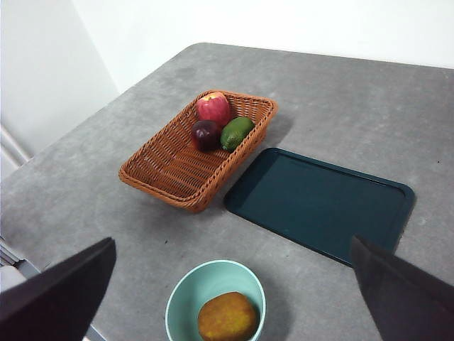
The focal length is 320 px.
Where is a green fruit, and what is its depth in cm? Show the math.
Location: (235, 132)
Edge pixels: (222, 147), (248, 117)
Apparent size = √((248 − 222)² + (147 − 117)²) = 40 px
True size ≈ 7.5 cm
Distance from the camera = focal length × true size / apparent size = 320 × 7.5 / 40 = 60.0 cm
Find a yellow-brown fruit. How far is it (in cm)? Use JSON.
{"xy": [227, 317], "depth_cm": 37.8}
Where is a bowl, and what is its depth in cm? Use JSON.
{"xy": [186, 298], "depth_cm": 42.0}
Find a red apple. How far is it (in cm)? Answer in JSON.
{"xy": [215, 108], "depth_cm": 64.0}
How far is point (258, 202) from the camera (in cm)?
53.6
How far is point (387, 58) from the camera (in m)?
0.753
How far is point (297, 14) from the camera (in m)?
0.813
